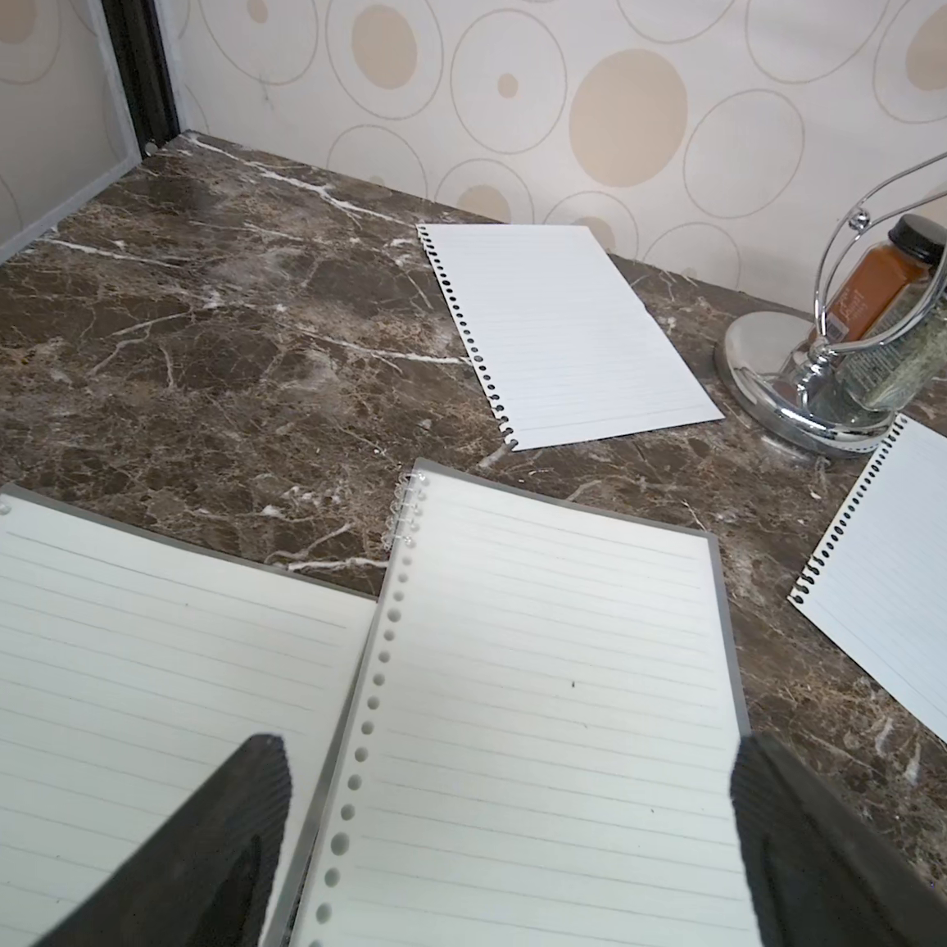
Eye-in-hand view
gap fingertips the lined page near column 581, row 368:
13.5 in.
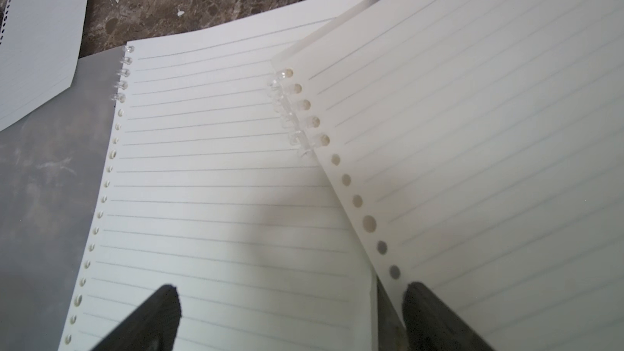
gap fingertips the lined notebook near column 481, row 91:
4.4 in.
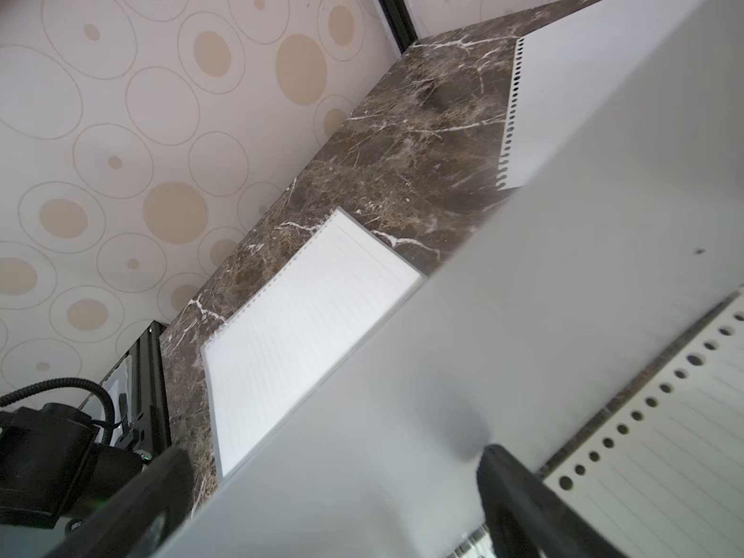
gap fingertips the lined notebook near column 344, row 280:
10.1 in.
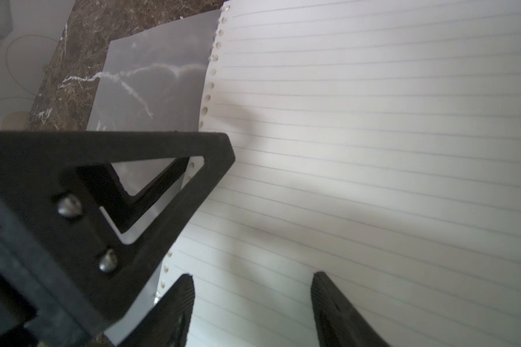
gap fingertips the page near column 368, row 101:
4.2 in.
